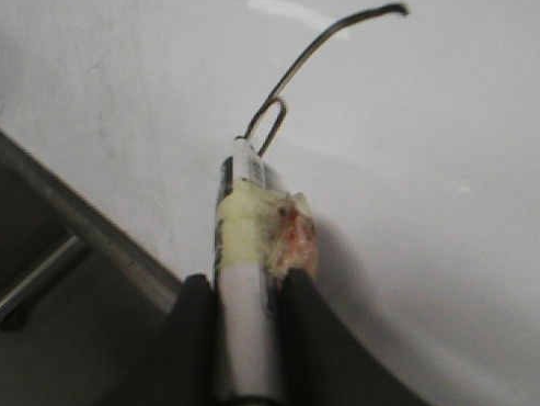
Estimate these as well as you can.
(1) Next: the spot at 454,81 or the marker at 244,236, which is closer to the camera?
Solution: marker at 244,236
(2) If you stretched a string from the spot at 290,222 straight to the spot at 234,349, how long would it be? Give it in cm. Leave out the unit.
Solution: 5.4
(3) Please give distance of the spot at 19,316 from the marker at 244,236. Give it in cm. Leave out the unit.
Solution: 137.9
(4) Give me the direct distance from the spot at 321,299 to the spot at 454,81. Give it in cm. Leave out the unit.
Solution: 8.4
